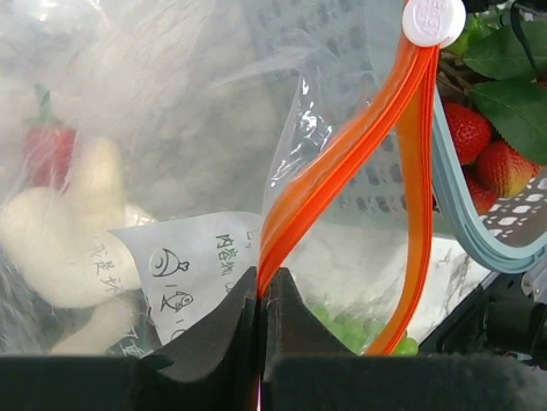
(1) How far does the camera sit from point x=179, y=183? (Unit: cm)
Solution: Approximately 33.8 centimeters.
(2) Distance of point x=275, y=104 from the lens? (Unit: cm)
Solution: Approximately 37.9 centimeters.
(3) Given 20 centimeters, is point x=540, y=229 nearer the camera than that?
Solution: No.
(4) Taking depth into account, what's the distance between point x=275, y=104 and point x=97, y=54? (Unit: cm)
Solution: Approximately 14.0 centimeters.
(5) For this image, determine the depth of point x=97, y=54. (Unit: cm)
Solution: Approximately 30.9 centimeters.
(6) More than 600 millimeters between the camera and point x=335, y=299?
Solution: No.
